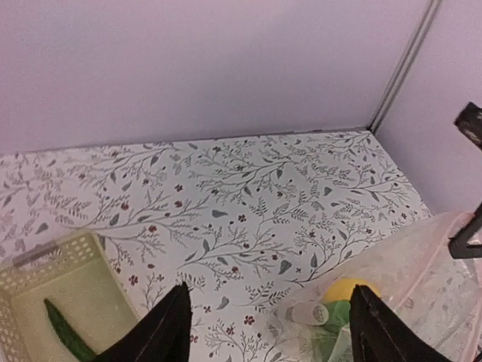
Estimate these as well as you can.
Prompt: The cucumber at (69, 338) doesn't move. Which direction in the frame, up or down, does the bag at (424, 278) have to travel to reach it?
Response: Down.

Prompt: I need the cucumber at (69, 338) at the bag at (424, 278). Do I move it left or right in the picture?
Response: Right.

